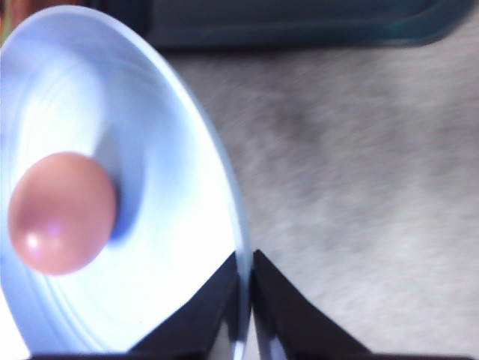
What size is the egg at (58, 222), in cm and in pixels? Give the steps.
Actual size ≈ 5.5 cm
Edges: (39, 271), (85, 156)
Apparent size = √((85 − 39)² + (271 − 156)²) = 124 px
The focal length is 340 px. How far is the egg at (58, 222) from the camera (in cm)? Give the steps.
Depth = focal length × actual size ÷ apparent size = 340 × 5.5 ÷ 124 = 15.1 cm
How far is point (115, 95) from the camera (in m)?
0.154
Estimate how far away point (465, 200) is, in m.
0.147
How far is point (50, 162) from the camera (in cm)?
15.8
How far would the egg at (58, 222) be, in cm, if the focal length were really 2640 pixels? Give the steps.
Depth = focal length × actual size ÷ apparent size = 2640 × 5.5 ÷ 124 = 117.1 cm
